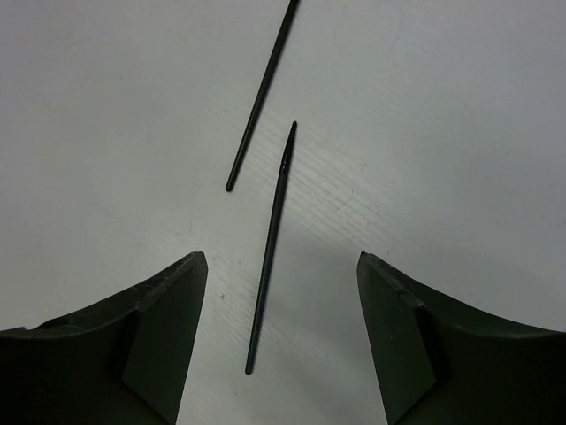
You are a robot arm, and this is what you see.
| pixel (144, 289)/the thin black pencil at (269, 266) farther from lens | thin black pencil at (269, 266) |
| spatial distance the thin black pencil at (269, 266) to pixel (99, 139) (inches) | 6.0 |
| depth to pixel (333, 337) (inches) | 8.2 |
| pixel (304, 104) z distance from camera (inches) | 8.9 |
| distance pixel (333, 337) to pixel (524, 108) (inches) | 6.9 |
| pixel (99, 139) vs pixel (493, 203) closest | pixel (493, 203) |
| distance from pixel (304, 104) to pixel (493, 203) (inches) | 5.0 |
| lens-to-pixel (315, 139) distance (inches) | 8.7 |
